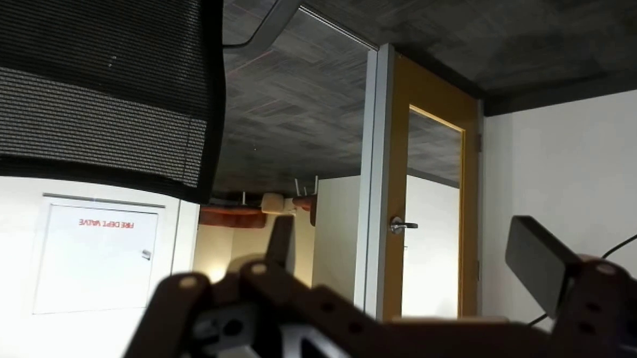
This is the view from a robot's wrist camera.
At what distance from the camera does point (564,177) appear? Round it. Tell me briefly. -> Point (564,177) has a depth from the camera of 2.3 m.
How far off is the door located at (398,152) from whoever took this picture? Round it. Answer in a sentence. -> The door located at (398,152) has a depth from the camera of 2.1 m.
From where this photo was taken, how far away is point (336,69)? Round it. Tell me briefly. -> The camera is separated from point (336,69) by 2.4 m.
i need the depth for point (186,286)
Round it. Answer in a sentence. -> The estimated depth of point (186,286) from the camera is 0.1 m.
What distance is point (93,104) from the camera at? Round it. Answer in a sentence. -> As far as I can tell, point (93,104) is 0.7 m from the camera.
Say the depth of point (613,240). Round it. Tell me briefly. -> Along the camera's viewing axis, point (613,240) is 2.0 m out.
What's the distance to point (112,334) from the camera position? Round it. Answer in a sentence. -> Seen from the camera, point (112,334) lies at a depth of 2.7 m.
